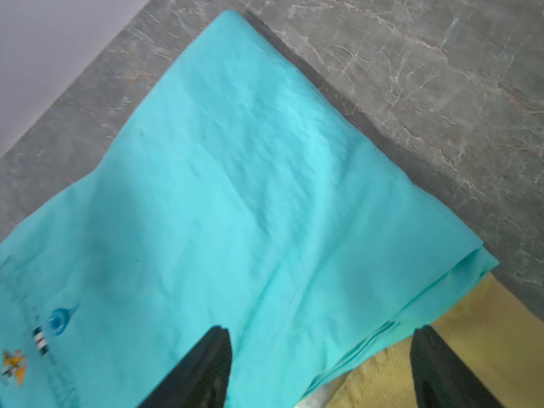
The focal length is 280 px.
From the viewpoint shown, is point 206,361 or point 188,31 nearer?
point 206,361

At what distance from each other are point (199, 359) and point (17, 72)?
1.272 feet

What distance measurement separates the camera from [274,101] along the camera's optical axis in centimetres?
19.5

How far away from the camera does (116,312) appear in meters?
0.211

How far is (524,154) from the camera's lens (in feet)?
0.476

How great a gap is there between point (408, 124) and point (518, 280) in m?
0.108

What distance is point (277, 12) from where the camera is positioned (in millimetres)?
235

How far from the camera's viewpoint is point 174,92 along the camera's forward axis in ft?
0.755

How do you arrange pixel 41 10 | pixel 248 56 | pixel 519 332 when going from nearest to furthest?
pixel 519 332, pixel 248 56, pixel 41 10

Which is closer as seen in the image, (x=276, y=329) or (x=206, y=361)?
(x=206, y=361)

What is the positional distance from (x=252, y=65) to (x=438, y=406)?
21.1cm

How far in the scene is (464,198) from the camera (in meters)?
0.156

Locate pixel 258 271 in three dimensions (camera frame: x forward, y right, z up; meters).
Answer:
(0.168, -0.006, -0.036)

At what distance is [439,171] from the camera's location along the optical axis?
0.164 m

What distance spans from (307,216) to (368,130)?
0.077m

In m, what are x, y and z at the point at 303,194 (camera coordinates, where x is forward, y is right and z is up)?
(0.168, 0.021, 0.006)

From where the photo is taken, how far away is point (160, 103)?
0.235 m

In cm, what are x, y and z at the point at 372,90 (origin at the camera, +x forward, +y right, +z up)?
(19.0, 7.4, 7.7)

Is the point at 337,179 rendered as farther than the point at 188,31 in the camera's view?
No

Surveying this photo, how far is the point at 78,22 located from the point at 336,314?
1.207 ft

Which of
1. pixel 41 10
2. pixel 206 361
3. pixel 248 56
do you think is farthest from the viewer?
pixel 41 10

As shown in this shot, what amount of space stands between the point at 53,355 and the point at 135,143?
0.488ft

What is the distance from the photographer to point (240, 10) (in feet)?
0.825
